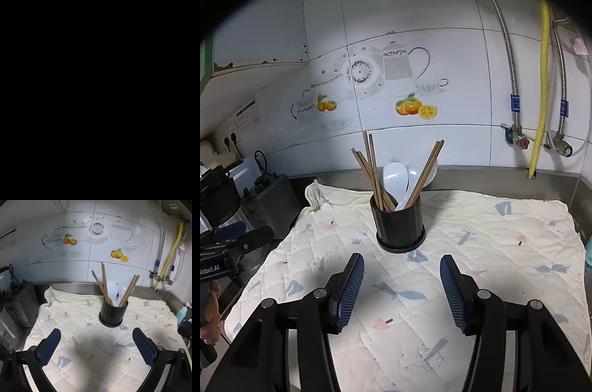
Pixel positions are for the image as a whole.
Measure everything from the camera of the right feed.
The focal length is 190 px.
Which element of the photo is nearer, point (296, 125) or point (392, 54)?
point (392, 54)

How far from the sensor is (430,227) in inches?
17.35

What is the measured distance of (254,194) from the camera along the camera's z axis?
1.403 ft

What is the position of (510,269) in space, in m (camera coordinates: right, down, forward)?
(0.225, 0.142, 0.292)

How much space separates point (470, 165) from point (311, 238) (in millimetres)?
472

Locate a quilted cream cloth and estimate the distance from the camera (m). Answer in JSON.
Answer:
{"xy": [475, 241], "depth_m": 0.374}

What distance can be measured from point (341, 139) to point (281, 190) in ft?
0.78

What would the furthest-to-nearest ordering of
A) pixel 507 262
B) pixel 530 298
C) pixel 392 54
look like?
pixel 392 54 > pixel 507 262 > pixel 530 298

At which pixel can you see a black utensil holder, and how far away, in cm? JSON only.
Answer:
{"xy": [400, 226], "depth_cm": 35.2}

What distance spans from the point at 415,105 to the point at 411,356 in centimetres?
50.0

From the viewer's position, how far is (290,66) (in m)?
0.35

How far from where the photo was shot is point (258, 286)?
0.33m

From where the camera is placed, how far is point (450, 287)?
9.5 cm

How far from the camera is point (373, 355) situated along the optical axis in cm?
20.3

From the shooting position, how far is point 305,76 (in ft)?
1.33

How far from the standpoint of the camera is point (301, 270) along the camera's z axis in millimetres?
369

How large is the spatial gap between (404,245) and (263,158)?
2.114 ft

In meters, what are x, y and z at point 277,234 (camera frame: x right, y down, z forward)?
(-0.362, 0.112, 0.472)
